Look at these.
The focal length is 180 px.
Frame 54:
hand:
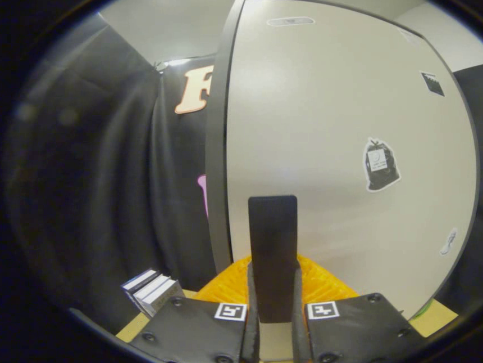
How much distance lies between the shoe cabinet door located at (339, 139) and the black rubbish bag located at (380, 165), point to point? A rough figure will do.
About 42 millimetres apart.

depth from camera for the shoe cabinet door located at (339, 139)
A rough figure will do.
The shoe cabinet door located at (339, 139) sits about 120 millimetres away.

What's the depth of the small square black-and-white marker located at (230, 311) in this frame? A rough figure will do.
Around 57 millimetres.

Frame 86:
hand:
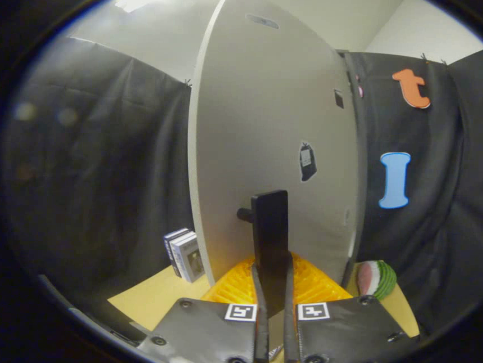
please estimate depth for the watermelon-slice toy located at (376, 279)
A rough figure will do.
446 millimetres from the camera.

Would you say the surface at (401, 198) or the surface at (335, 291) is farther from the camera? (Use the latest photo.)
The surface at (401, 198) is more distant.

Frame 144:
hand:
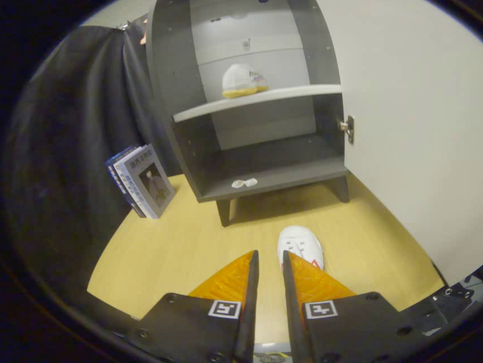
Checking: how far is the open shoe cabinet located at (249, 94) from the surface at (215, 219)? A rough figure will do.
I'd say 360 millimetres.

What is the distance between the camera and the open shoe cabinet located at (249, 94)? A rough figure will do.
289 millimetres, roughly.

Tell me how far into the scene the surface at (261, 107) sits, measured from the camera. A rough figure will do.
Looks like 525 millimetres.

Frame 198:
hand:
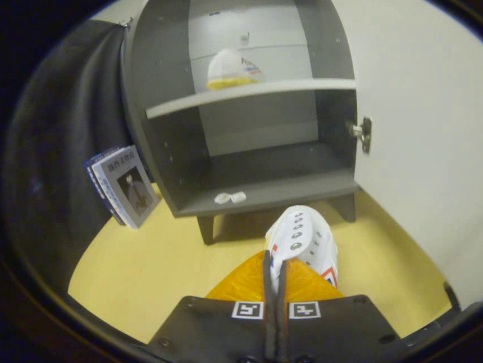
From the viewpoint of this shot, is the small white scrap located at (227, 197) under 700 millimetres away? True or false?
True.

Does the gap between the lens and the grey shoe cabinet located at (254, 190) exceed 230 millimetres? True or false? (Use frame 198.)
True.

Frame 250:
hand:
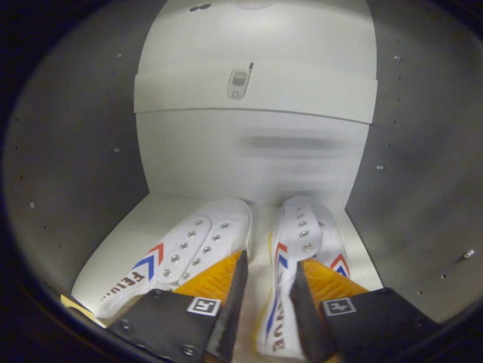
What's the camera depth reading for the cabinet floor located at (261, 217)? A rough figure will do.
Around 236 millimetres.

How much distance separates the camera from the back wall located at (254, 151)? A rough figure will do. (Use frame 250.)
I'd say 223 millimetres.

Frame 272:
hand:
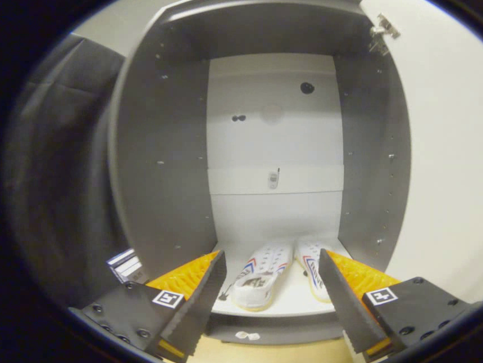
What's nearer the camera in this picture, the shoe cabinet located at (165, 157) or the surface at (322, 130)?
I'd say the shoe cabinet located at (165, 157).

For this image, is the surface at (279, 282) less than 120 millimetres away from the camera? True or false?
False.

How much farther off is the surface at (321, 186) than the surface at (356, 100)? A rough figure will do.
About 121 millimetres further away.

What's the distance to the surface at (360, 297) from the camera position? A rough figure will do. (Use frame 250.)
Looks like 54 millimetres.

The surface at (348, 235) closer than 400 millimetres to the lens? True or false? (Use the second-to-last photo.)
True.

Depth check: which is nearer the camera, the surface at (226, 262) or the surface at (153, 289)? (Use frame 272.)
It's the surface at (153, 289).

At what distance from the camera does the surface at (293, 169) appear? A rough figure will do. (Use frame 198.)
Roughly 361 millimetres.

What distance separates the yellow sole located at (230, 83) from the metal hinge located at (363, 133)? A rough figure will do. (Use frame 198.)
Best guess: 205 millimetres.

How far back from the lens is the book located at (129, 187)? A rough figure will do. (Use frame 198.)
Around 453 millimetres.

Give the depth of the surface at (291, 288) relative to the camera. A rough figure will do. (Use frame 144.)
Somewhere near 85 millimetres.

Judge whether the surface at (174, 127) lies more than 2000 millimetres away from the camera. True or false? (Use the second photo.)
False.

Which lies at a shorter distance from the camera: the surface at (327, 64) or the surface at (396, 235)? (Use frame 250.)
The surface at (396, 235) is closer.

